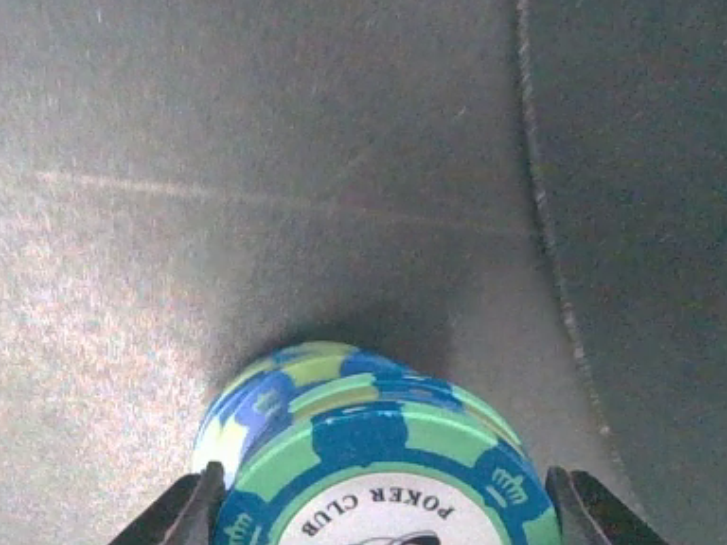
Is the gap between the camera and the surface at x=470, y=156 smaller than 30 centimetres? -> yes
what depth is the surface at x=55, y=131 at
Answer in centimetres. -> 12.2 centimetres or so.
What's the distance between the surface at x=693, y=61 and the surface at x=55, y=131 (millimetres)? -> Looks like 108 millimetres.
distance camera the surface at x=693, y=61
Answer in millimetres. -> Close to 125 millimetres.
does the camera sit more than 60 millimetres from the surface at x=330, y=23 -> yes
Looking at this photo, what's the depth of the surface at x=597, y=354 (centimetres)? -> That's 13.7 centimetres.
